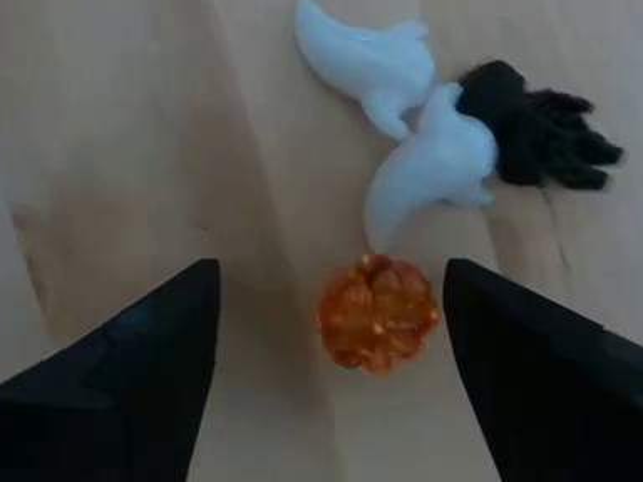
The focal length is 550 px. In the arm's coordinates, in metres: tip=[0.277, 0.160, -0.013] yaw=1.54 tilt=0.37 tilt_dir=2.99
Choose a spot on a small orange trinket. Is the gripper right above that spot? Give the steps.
Small orange trinket: pixel (375, 313)
Going straight down, the gripper lands at: (339, 276)
Gap right in the picture ≈ 0.005 m
Gap up in the picture ≈ -0.006 m
Picture right, in the arm's axes = (cos(yaw), sin(yaw)) = (cos(1.54), sin(1.54)) = (0.031, 1.000)
Picture up, in the arm's axes = (-sin(yaw), cos(yaw)) = (-1.000, 0.031)
Move = gap right * picture right + gap up * picture up = 0.005 * (0.031, 1.000) + (-0.006) * (-1.000, 0.031) = (0.006, 0.005) m
New position = tip + move = (0.277, 0.160) + (0.006, 0.005) = (0.283, 0.165) m
Length of the move = sqrt(0.006^2 + 0.005^2) = 0.008 m
Lined up (within 0.02 m)? 0.008 < 0.02, so yes
